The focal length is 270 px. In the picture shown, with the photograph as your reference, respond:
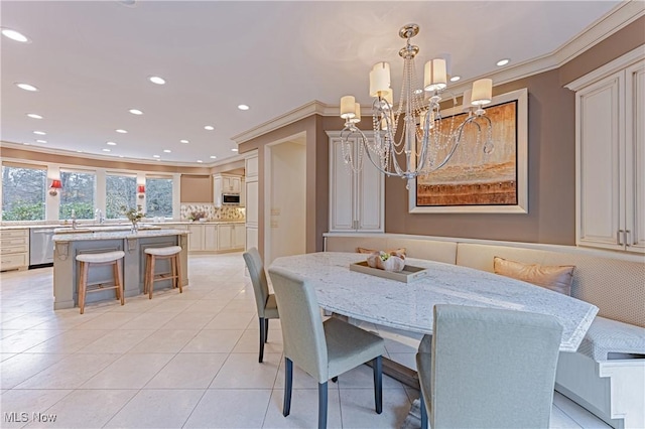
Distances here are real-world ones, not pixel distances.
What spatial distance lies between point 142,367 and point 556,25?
13.8ft

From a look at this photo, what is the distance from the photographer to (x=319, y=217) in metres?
3.71

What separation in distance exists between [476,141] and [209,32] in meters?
2.82

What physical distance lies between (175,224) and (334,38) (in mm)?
6876

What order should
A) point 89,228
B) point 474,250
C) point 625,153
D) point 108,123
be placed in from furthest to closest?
1. point 89,228
2. point 108,123
3. point 474,250
4. point 625,153

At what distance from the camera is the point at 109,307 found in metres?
3.45

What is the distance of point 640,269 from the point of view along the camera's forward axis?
5.89 feet

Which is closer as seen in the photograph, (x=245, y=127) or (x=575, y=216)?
(x=575, y=216)

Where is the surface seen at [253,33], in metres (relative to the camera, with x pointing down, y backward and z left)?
(-1.44, -2.13, 0.55)

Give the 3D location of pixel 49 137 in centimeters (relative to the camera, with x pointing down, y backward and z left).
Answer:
(-149, -516, 525)

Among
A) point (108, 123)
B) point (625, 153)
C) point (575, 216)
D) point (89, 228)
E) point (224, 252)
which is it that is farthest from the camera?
point (224, 252)

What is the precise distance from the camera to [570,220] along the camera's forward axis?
7.90ft

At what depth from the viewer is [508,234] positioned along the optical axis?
281 centimetres

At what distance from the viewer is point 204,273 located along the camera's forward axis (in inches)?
213

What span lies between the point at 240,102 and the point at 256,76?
804 millimetres

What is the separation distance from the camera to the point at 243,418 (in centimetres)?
163

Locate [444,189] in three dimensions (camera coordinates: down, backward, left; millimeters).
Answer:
(-299, -3238, -1482)

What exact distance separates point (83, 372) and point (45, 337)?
0.99 m

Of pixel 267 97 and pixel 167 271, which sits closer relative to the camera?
pixel 267 97

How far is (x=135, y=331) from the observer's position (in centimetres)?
278

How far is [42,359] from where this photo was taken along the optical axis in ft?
7.34

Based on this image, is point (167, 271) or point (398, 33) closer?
point (398, 33)

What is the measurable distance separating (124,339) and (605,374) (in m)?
3.70
